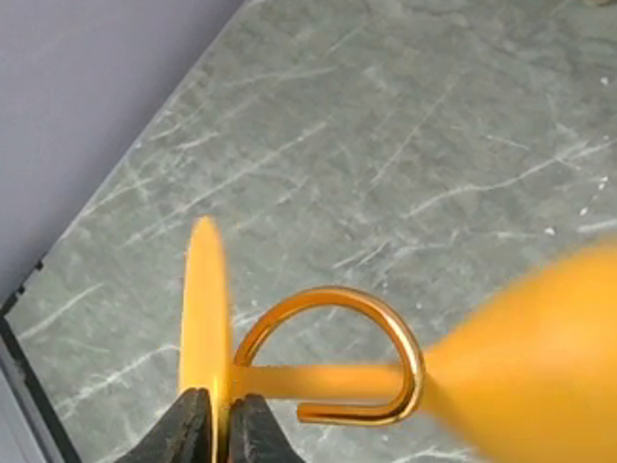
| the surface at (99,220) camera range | 608 millimetres |
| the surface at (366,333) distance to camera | 462 millimetres |
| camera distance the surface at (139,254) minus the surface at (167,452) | 470 millimetres |
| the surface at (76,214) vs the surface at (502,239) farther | The surface at (76,214) |
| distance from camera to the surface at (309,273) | 494 millimetres |
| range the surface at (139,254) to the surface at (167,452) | 483 millimetres |
